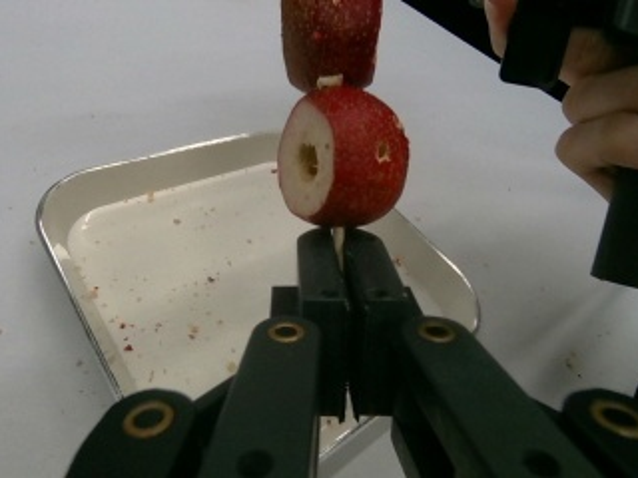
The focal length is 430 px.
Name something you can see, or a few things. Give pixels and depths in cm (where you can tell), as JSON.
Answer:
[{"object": "thin wooden skewer", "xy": [337, 238]}, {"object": "small metal tray", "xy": [170, 269], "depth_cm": 17.8}]

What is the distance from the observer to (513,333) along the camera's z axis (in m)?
0.213

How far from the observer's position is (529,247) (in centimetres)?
26.5

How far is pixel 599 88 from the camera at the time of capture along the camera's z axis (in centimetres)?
13.3

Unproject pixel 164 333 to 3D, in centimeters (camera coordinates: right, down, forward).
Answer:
(-5.8, 3.6, 15.8)

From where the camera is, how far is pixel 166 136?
9.54 inches

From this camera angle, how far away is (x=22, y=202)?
183 mm

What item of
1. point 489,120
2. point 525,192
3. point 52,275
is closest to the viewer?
point 52,275

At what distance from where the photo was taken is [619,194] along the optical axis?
0.133 m

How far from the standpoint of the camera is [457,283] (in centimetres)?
20.2

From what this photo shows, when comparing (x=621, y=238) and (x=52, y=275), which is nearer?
(x=621, y=238)

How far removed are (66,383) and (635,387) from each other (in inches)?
9.60

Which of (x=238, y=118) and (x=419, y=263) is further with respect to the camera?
(x=238, y=118)

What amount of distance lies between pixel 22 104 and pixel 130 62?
0.083 m

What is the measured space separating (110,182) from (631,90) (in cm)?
19.2

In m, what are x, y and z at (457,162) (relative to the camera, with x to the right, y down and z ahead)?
(0.097, -0.054, 0.312)

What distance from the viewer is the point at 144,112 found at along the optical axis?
25.2 cm

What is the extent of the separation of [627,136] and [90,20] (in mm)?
348
